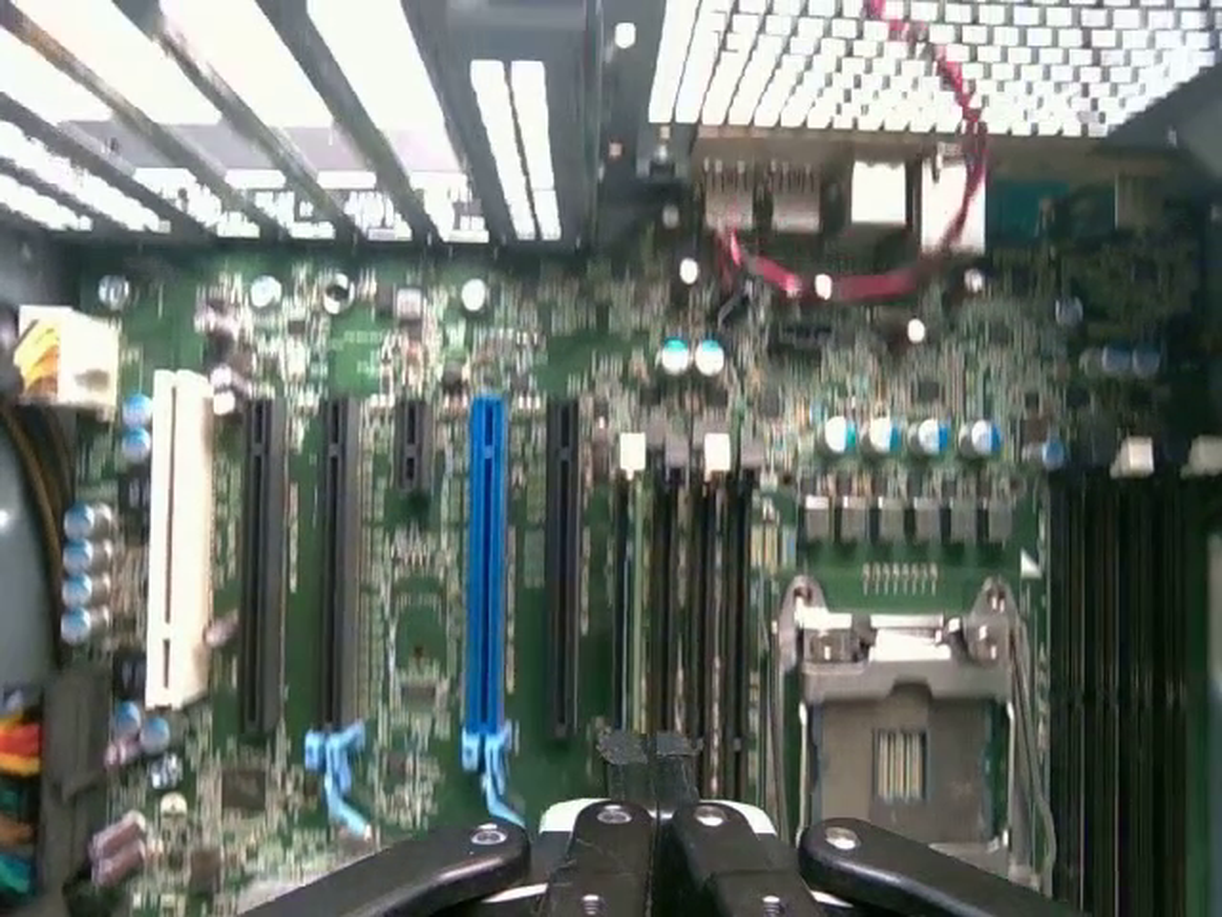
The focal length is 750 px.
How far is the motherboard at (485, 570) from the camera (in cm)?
20.7
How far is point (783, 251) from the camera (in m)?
0.21
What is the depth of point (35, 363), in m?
0.18
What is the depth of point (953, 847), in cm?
20.8
